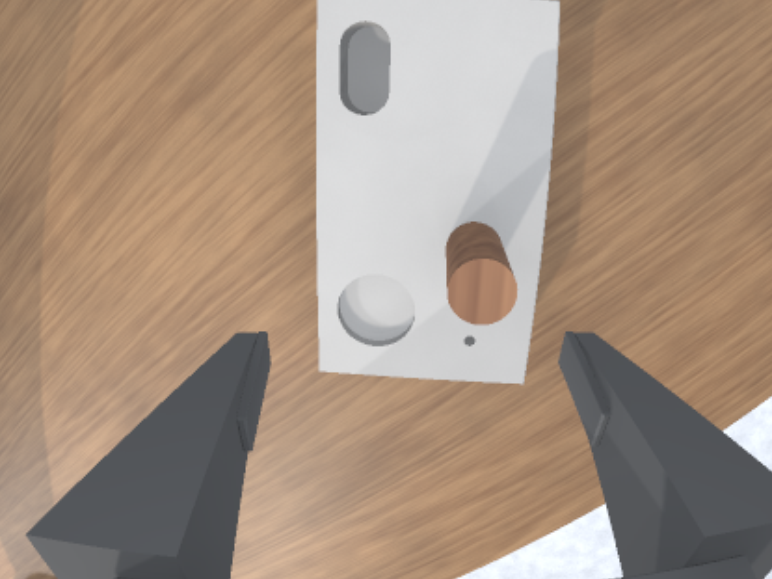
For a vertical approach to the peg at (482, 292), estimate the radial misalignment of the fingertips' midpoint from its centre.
1.8 cm
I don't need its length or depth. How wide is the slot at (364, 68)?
1.7 cm
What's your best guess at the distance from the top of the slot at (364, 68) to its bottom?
1.9 cm
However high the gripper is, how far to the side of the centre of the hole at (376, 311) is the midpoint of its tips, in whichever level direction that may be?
3.7 cm
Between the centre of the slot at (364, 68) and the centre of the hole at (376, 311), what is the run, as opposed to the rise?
9.0 cm
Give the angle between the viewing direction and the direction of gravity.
21°
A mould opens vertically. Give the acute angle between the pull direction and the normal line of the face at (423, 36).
0°
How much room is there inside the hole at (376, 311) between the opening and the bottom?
0.5 cm
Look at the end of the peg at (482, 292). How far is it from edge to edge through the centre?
2.1 cm
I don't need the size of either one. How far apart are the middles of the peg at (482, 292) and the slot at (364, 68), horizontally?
7.6 cm
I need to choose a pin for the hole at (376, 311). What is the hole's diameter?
3.0 cm
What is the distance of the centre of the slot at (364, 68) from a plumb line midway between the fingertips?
6.2 cm
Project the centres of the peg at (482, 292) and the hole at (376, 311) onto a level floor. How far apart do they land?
4.4 cm
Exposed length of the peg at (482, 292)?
4.4 cm
